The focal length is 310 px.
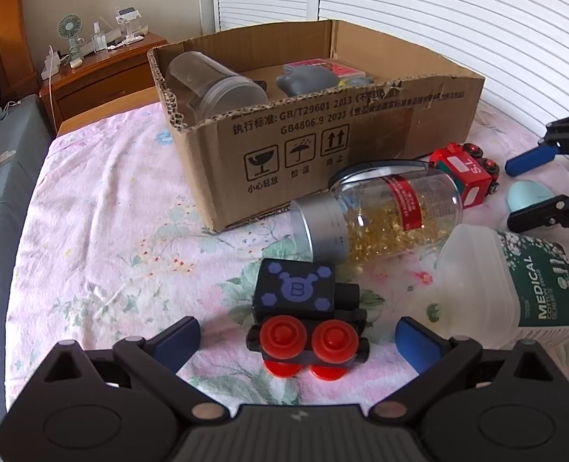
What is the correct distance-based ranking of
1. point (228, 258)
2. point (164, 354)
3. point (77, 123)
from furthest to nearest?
point (77, 123) > point (228, 258) > point (164, 354)

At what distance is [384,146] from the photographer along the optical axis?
20.6cm

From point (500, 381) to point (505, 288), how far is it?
0.237 feet

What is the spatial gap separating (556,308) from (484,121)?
0.931 feet

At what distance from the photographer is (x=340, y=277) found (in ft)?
0.551

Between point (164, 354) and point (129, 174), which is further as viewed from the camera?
point (129, 174)

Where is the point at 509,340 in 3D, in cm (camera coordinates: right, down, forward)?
(10.2, 4.8, 10.6)

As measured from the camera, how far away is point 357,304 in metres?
0.135

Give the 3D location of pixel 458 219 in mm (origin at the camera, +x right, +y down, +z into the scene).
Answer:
(99, -8, 157)

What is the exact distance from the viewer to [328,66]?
32.0cm

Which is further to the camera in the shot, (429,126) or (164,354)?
(429,126)

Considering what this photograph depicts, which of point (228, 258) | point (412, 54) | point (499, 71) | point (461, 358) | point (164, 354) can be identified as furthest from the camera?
point (499, 71)

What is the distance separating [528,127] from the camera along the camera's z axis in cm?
38.8

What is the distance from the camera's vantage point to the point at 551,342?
11.0 centimetres

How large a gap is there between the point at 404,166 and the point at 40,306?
10.16 inches

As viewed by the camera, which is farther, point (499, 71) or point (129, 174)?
point (499, 71)

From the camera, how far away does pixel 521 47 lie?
1.060 feet

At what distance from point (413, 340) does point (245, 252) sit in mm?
107

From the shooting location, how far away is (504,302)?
0.107m

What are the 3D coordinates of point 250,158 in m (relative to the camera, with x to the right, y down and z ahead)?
(-0.018, -0.039, 0.161)

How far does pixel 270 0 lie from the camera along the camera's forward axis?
0.825 m

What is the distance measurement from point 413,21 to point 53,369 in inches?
27.36

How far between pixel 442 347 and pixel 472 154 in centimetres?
18.1
